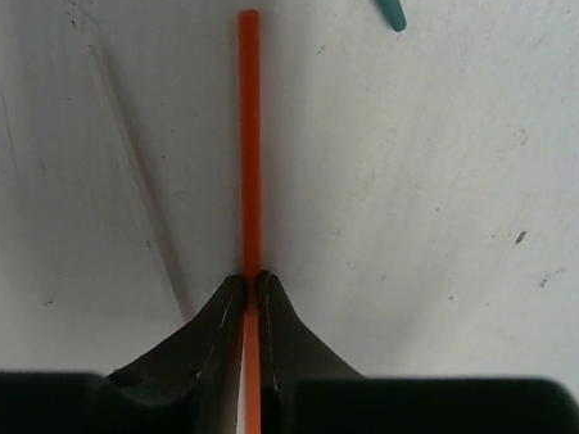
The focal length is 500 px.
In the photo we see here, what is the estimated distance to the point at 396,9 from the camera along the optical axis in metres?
0.10

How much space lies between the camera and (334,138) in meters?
0.12

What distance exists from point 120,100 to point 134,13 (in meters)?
0.02

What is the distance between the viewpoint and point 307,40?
10.3cm

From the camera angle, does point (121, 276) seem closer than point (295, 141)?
No

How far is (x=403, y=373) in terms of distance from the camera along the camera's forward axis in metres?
0.18

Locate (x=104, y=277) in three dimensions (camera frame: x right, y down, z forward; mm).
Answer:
(-54, 18, 143)

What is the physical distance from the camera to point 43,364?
16.8cm

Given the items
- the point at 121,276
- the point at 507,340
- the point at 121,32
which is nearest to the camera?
the point at 121,32

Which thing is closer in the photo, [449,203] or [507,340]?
[449,203]

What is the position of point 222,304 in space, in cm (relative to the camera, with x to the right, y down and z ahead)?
(-1.5, 2.0, 11.2)

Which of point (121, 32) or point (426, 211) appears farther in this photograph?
point (426, 211)

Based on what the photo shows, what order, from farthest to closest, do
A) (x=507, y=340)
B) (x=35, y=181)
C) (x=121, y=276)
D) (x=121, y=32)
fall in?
(x=507, y=340) > (x=121, y=276) > (x=35, y=181) > (x=121, y=32)

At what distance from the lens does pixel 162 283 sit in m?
0.14

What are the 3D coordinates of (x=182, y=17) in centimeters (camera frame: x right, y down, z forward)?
(-2.1, -3.9, 9.9)

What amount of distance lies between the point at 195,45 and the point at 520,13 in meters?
0.07

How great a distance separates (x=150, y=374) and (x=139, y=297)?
0.261 ft

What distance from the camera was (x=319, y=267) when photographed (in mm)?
143

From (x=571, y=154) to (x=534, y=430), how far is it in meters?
0.11

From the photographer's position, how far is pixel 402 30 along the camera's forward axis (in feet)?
0.33

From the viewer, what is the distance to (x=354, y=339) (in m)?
0.16

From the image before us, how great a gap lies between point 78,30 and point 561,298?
0.15m

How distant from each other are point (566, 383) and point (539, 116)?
4.63 inches
